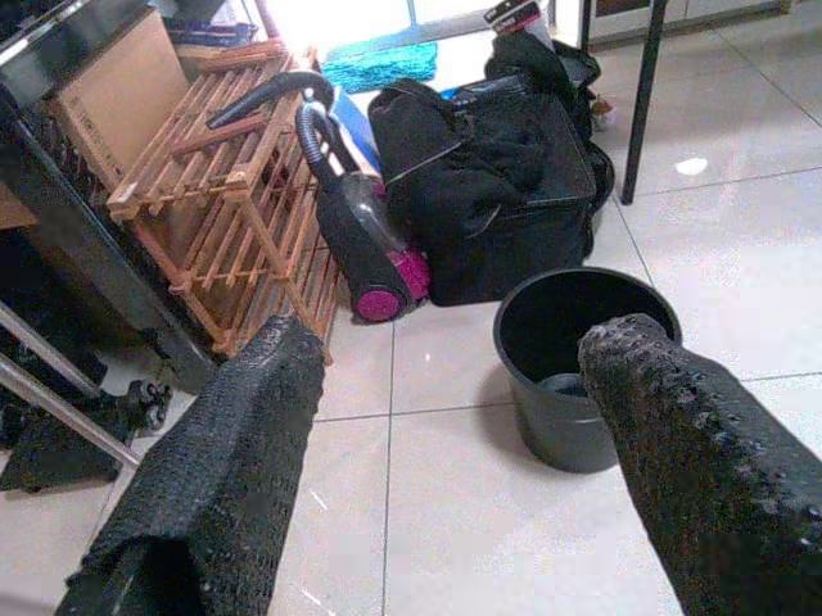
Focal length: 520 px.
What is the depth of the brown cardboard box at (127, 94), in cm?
87.4
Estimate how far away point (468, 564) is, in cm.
75.3
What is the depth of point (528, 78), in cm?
115.0
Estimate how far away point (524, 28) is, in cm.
118.1
